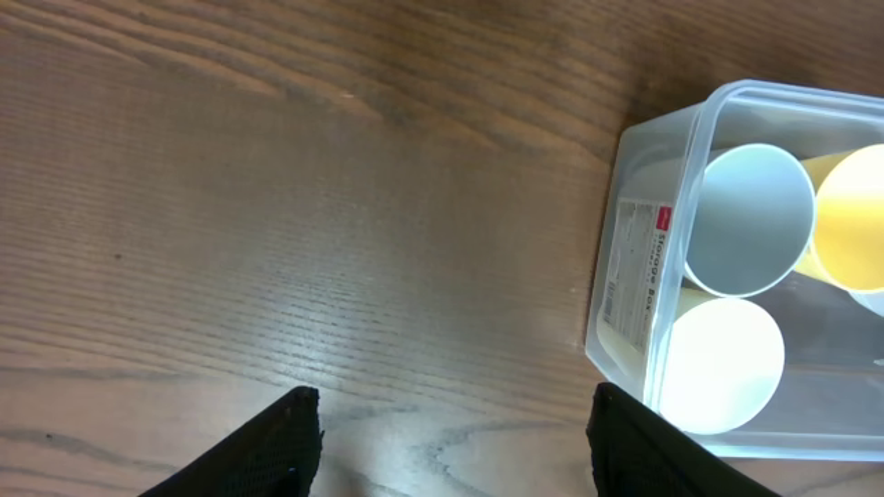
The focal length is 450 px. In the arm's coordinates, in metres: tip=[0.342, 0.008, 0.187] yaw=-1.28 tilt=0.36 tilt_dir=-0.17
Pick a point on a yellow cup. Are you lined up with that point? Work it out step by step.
Yellow cup: at (843, 261)
Going straight down, the gripper lands at: (394, 259)
Error right in the image ≈ 0.234 m
Error up in the image ≈ 0.009 m
Image right, in the arm's axes = (cos(yaw), sin(yaw)) = (cos(-1.28), sin(-1.28)) = (0.287, -0.958)
Image up, in the arm's axes = (-sin(yaw), cos(yaw)) = (0.958, 0.287)
Move = error right × image right + error up × image up = 0.234 × (0.287, -0.958) + 0.009 × (0.958, 0.287) = (0.076, -0.222) m
Target = tip + move = (0.342, 0.008) + (0.076, -0.222) = (0.418, -0.214) m
Length of the move = √(0.076² + (-0.222)²) = 0.235 m
Lined up (within 0.02 m)? 0.235 ≥ 0.02, so no
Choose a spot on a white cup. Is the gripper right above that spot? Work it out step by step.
White cup: at (725, 358)
Going straight down, the gripper lands at: (394, 259)
Error right in the image ≈ 0.166 m
Error up in the image ≈ -0.040 m
Image right, in the arm's axes = (cos(yaw), sin(yaw)) = (cos(-1.28), sin(-1.28)) = (0.287, -0.958)
Image up, in the arm's axes = (-sin(yaw), cos(yaw)) = (0.958, 0.287)
Move = error right × image right + error up × image up = 0.166 × (0.287, -0.958) + (-0.040) × (0.958, 0.287) = (0.009, -0.171) m
Target = tip + move = (0.342, 0.008) + (0.009, -0.171) = (0.351, -0.163) m
Length of the move = √(0.009² + (-0.171)²) = 0.171 m
Lined up (within 0.02 m)? 0.171 ≥ 0.02, so no
